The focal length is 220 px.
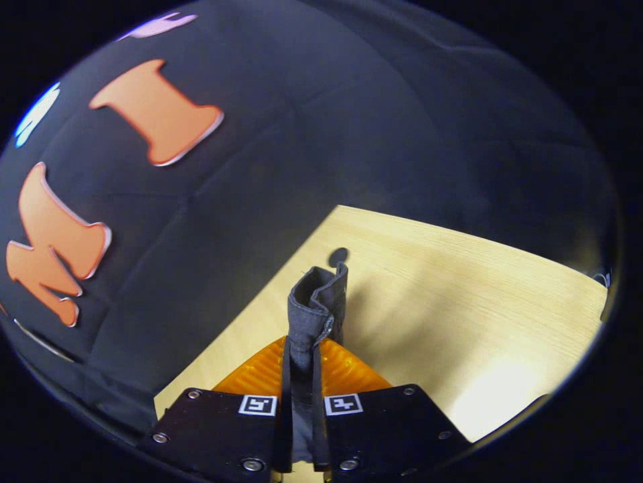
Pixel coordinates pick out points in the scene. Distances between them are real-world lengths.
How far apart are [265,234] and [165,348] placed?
461 mm

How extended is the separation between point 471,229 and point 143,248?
848 millimetres

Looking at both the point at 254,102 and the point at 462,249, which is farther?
the point at 254,102

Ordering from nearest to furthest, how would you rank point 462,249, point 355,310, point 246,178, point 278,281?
1. point 462,249
2. point 355,310
3. point 246,178
4. point 278,281

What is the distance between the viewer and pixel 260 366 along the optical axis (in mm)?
95

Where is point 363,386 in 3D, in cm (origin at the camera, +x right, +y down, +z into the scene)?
(2.3, 7.7, 7.9)

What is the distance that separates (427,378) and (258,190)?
0.49 meters

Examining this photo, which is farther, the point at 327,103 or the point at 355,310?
the point at 327,103

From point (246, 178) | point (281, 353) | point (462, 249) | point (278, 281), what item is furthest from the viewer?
point (278, 281)

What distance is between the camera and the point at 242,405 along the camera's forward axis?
0.181 ft

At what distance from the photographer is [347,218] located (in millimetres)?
552

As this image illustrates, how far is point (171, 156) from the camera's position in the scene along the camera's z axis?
0.30 m

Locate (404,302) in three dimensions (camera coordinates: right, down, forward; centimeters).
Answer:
(12.9, 10.2, 29.7)

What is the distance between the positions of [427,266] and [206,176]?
0.44 metres

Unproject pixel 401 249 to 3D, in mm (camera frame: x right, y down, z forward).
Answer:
(147, 17, 374)

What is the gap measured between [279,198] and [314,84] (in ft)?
1.16

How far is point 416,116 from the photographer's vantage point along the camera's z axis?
15.85 inches

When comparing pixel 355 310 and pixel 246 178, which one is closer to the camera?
pixel 355 310

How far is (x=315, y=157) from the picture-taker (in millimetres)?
496

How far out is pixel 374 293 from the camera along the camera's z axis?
34.5 cm

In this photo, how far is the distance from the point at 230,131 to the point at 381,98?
0.38m

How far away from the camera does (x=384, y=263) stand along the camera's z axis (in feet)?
1.24

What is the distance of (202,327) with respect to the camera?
1.510 feet
